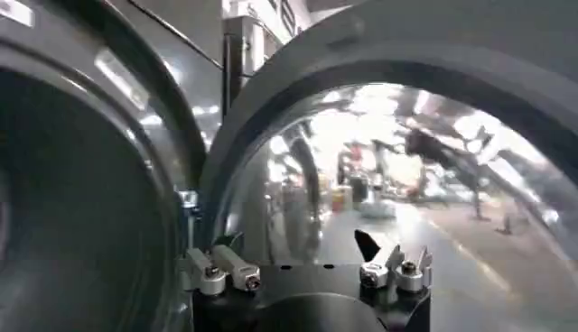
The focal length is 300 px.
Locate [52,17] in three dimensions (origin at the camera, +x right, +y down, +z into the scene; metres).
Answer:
(-0.200, -0.129, 0.251)

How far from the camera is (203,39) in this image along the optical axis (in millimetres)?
471

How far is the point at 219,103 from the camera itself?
52.7 cm

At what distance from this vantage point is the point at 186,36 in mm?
423

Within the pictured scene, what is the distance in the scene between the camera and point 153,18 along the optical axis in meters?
0.361

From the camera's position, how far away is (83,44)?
27.8cm

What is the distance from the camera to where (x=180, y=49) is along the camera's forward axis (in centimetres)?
41.2

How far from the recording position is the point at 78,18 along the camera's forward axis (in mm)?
269

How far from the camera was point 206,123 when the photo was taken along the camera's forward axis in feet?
1.608

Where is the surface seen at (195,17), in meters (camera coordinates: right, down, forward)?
(-0.142, -0.229, 0.446)
